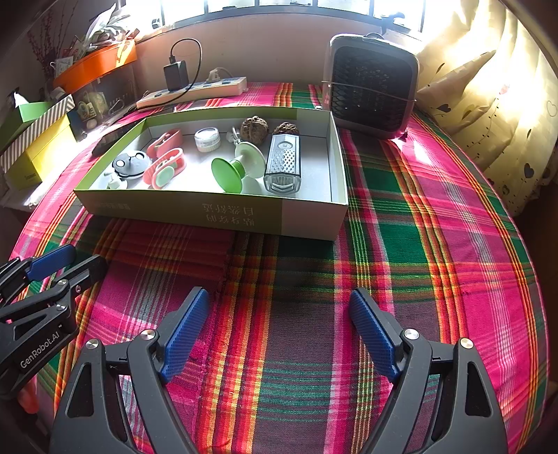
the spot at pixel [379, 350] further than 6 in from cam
nope
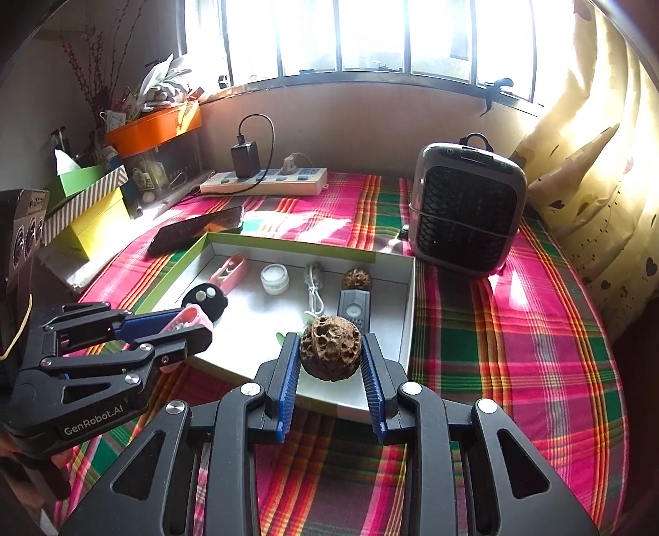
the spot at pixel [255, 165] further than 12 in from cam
yep
